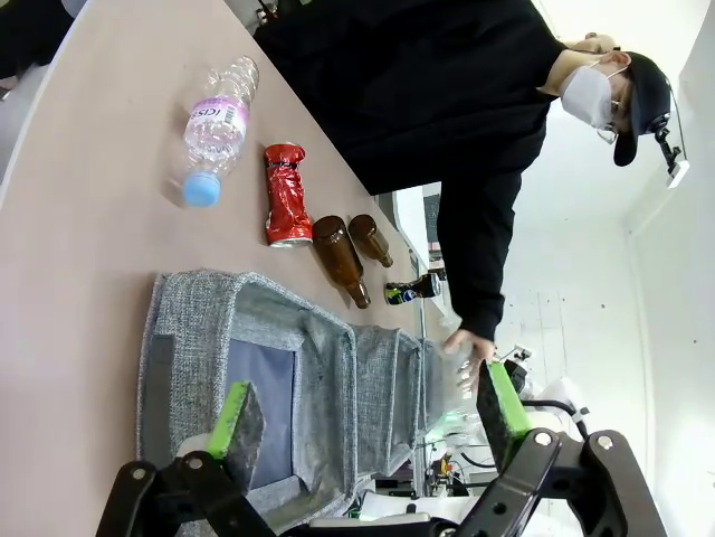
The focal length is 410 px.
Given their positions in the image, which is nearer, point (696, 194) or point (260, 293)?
point (260, 293)

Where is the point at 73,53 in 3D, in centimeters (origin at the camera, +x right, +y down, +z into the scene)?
(-20.9, -16.3, 21.3)

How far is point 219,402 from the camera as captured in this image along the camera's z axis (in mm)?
234

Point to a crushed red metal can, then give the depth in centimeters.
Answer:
(286, 192), 46.8 centimeters

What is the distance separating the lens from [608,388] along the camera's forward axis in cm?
319.6

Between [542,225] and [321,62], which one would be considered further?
[542,225]

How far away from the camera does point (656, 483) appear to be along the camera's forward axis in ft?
8.888

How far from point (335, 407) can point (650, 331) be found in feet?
12.264

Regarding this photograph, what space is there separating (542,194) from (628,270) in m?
1.201

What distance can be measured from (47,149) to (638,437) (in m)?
4.302

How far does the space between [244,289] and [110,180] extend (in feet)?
0.441

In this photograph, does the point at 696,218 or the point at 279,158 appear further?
the point at 696,218

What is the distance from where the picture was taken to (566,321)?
3.471 meters

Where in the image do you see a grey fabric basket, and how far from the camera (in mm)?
(190, 305), 269 mm

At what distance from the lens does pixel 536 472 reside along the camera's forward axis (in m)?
0.080

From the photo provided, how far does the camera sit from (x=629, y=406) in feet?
10.092

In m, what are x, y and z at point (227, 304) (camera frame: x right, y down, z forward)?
(-0.085, 0.020, 0.254)

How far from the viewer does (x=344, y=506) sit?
17.08 inches

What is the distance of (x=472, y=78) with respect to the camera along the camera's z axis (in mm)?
671
